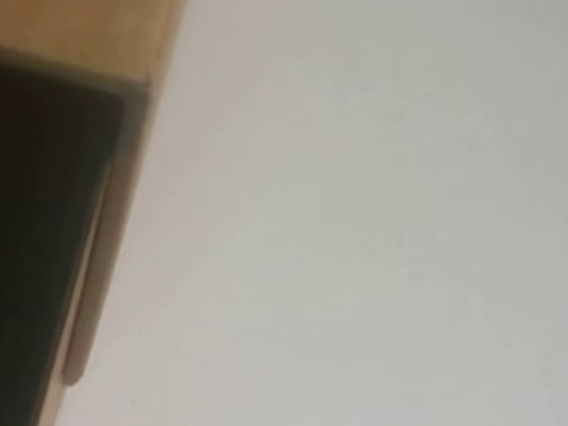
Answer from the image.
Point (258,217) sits 56 centimetres from the camera.
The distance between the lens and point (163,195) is 55 centimetres.
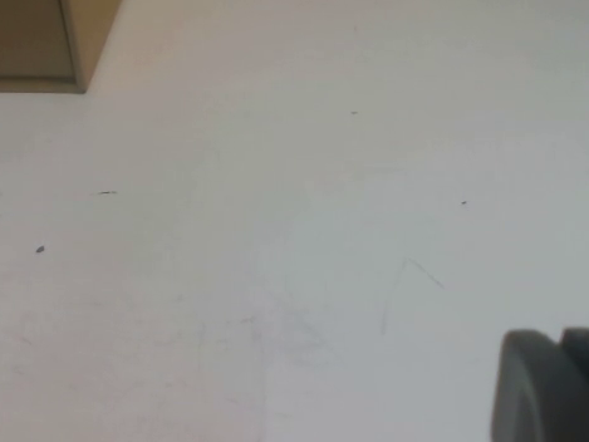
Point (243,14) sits 52 centimetres from the camera.
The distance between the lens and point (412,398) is 27 centimetres.
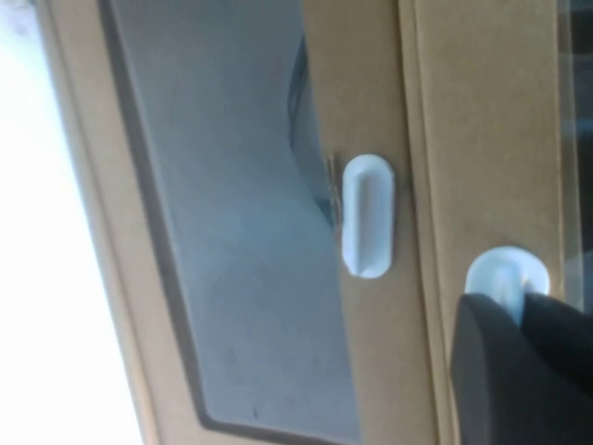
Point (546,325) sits 10 centimetres from the camera.
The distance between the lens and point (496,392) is 7 centimetres.
